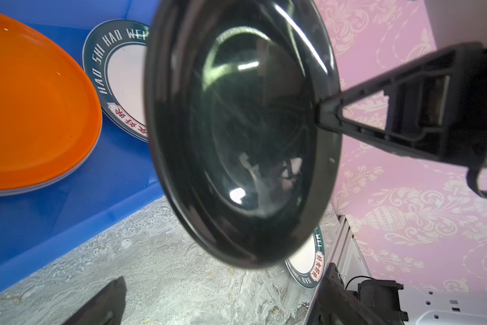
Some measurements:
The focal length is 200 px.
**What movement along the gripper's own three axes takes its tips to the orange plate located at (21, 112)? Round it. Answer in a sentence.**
For the jaws to reach the orange plate, they need to travel 17 centimeters to the left, 5 centimeters up and 12 centimeters forward.

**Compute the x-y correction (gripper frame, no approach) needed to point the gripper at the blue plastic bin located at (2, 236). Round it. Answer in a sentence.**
It's 18 centimeters to the left and 3 centimeters down in the gripper's frame.

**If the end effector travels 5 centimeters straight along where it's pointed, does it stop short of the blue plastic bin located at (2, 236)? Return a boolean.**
true

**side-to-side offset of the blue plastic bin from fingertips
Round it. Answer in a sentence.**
I need to move sideways to line up with the blue plastic bin, and the move is 18 centimeters to the left.

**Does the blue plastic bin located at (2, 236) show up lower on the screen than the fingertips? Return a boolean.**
False.

